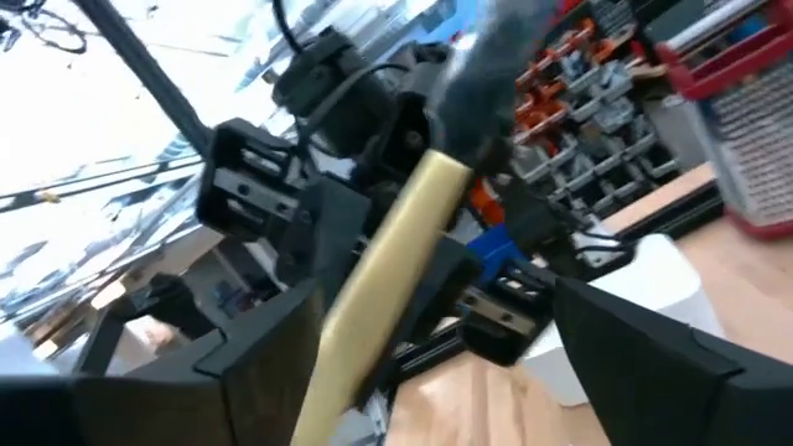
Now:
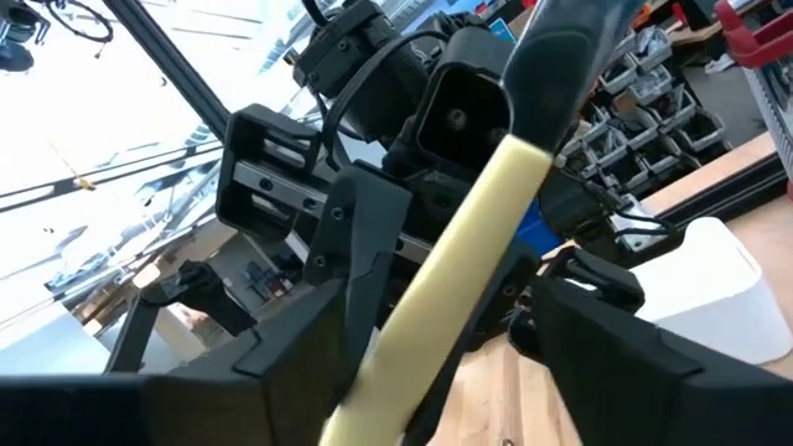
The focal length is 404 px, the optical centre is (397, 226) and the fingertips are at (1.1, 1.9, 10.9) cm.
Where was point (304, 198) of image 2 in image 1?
[277, 203]
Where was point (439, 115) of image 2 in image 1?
[399, 136]
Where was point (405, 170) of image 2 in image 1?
[368, 181]
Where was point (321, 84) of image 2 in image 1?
[296, 105]
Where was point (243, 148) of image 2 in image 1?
[223, 156]
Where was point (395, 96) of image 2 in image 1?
[363, 118]
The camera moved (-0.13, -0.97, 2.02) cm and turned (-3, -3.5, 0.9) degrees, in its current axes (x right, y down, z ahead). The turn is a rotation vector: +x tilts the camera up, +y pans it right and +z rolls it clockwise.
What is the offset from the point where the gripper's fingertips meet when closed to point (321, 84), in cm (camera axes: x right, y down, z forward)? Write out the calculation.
In image 1: (296, 105)
Lens distortion: small
Without the rotation = (296, 105) rotated by (3, 3.5, -0.9) degrees = (318, 85)
Parallax in x = 318 - 321 = -3 px, too small to triangulate
Depth by eye ≈ 22.6 cm
Right of the camera = (x - centre x) · depth / focal length = (321 - 397) · 22.6 / 404 = -4.3 cm
Down from the camera = (y - centre y) · depth / focal length = (84 - 226) · 22.6 / 404 = -7.9 cm
From the fingertips = (right, down, depth) - fingertips = (-4.3, -7.9, 22.6) - (1.1, 1.9, 10.9) = (-5.4, -9.8, 11.7) cm
Between the fingers? no
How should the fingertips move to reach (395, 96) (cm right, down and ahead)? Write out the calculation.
In image 1: (363, 118)
Lens distortion: small
Without the rotation = (363, 118) rotated by (3, 3.5, -0.9) degrees = (386, 96)
Parallax in x = 386 - 395 = -9 px, too small to triangulate
Depth by eye ≈ 21.7 cm
Right of the camera = (x - centre x) · depth / focal length = (395 - 397) · 21.7 / 404 = -0.1 cm
Down from the camera = (y - centre y) · depth / focal length = (96 - 226) · 21.7 / 404 = -7.0 cm
From the fingertips = (right, down, depth) - fingertips = (-0.1, -7.0, 21.7) - (1.1, 1.9, 10.9) = (-1.2, -8.9, 10.8) cm
Between the fingers? no
